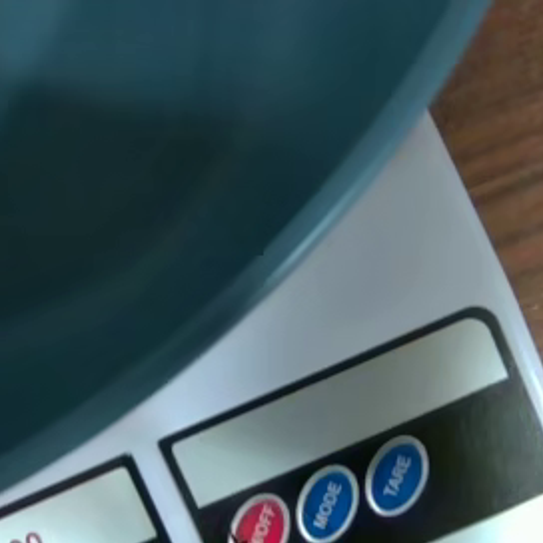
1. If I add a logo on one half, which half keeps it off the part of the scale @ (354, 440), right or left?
Left
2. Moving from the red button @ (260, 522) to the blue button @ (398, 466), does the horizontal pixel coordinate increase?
Yes
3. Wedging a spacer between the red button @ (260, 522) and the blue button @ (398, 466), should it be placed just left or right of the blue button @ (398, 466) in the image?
Left
